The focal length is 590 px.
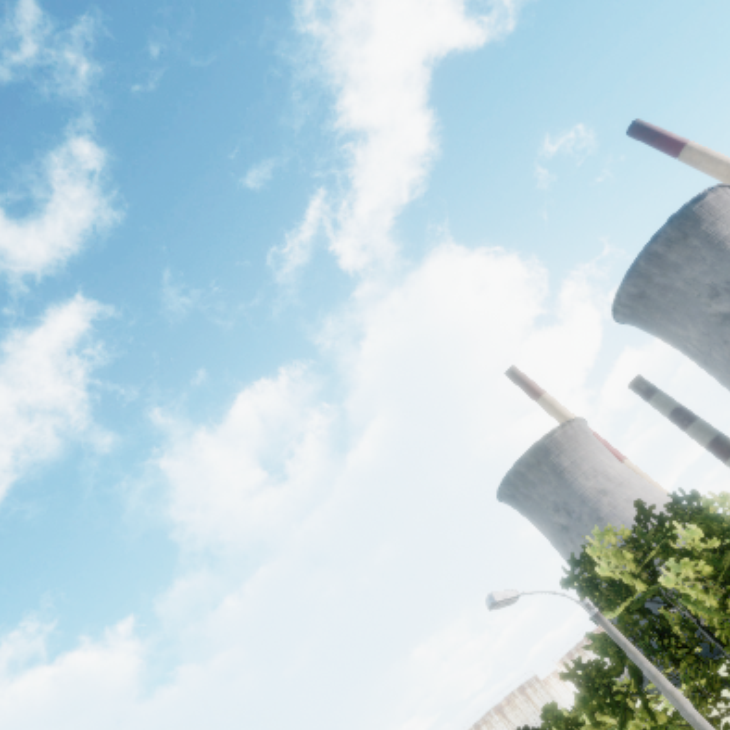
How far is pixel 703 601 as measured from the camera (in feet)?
58.2

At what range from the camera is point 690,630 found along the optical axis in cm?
2168

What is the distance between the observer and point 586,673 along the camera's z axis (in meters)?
18.1

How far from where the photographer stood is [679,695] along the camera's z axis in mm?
14618

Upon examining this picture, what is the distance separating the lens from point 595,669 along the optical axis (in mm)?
17964

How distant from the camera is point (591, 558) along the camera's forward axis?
66.9 feet

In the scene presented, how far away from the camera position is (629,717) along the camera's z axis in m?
18.0
